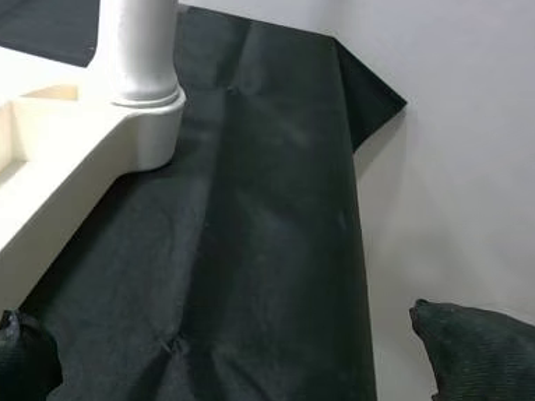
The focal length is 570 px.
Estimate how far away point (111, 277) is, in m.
0.240
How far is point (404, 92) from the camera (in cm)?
61.6
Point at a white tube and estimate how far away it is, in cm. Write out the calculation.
Pixel: (133, 67)
Opposite edges: (99, 21), (175, 23)
Span in the image = √((175 - 99)² + (23 - 21)²) = 76 px
Real span ≈ 4.0 cm
Depth = focal length × real span / span in the image = 570 × 4.0 / 76 = 30.0 cm
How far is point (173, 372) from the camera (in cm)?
20.8
